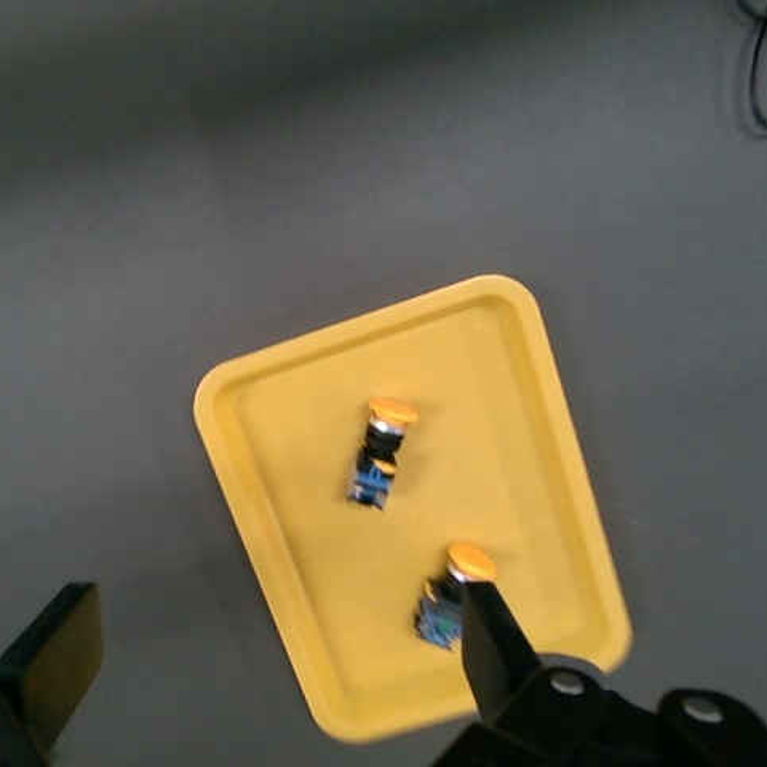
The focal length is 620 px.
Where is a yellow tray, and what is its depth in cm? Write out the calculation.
Pixel: (491, 472)
Endpoints: (254, 569), (580, 461)
Size in pixels = sqrt((580 - 254)**2 + (569 - 461)**2) = 343 px
True size ~ 26.5 cm
Distance from the camera = focal length * true size / size in pixels = 620 * 26.5 / 343 = 47.9 cm
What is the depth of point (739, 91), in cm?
44.0
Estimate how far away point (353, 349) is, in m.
0.483
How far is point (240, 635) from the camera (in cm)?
53.5
